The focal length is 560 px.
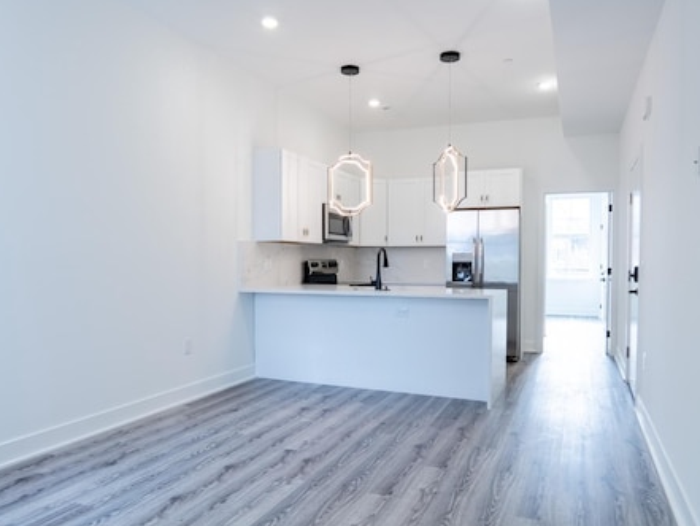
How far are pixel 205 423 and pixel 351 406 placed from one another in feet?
3.75

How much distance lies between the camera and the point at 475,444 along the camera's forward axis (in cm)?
349

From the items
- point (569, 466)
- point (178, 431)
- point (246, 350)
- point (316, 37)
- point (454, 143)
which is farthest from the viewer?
point (454, 143)

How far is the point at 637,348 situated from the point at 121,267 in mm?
3978

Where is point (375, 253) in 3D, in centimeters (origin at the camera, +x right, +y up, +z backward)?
(36, 13, -794)

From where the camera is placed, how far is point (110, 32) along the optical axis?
3906 millimetres

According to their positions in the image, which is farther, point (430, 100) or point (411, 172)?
point (411, 172)

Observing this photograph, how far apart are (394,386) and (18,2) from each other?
12.5ft

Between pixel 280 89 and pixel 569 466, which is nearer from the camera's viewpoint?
pixel 569 466

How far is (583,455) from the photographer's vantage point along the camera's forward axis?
3273 mm

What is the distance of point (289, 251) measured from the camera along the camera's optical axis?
628 centimetres

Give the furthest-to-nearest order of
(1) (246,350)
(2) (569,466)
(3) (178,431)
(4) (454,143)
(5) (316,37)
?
(4) (454,143) > (1) (246,350) > (5) (316,37) > (3) (178,431) > (2) (569,466)

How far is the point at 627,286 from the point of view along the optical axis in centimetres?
510

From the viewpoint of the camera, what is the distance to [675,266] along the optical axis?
9.27 feet

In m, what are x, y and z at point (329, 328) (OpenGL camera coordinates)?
(-0.19, -0.60, -5.15)

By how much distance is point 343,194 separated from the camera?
6.91 m

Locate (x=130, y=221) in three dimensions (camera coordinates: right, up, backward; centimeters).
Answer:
(-158, 29, -407)

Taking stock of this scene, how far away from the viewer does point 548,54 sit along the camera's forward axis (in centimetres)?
488

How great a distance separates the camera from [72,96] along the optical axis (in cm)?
362

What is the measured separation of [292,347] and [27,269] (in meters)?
2.54

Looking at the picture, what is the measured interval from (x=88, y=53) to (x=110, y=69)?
0.62 feet

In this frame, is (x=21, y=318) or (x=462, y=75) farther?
(x=462, y=75)

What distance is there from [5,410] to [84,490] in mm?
791
